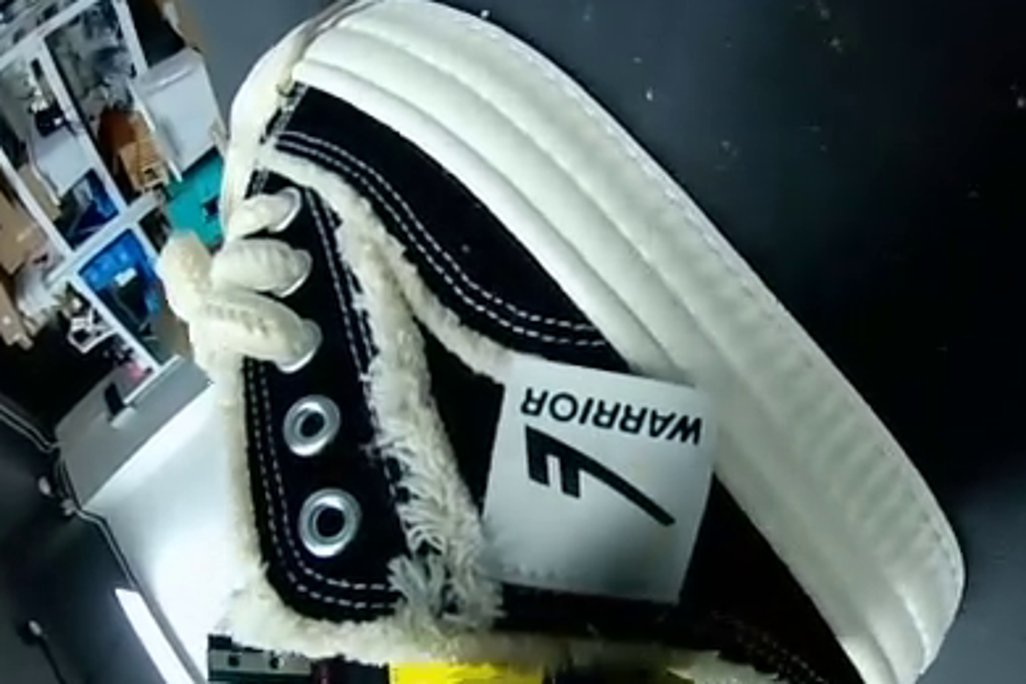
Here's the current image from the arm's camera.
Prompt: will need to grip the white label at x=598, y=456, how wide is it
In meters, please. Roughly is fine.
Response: Somewhere near 0.03 m.

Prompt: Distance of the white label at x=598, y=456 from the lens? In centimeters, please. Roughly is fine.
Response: I'd estimate 8 cm.

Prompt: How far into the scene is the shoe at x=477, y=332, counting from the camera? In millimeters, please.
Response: It's about 91 mm away.

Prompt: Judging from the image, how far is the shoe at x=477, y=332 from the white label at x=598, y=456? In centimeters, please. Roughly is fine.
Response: They're about 3 cm apart.

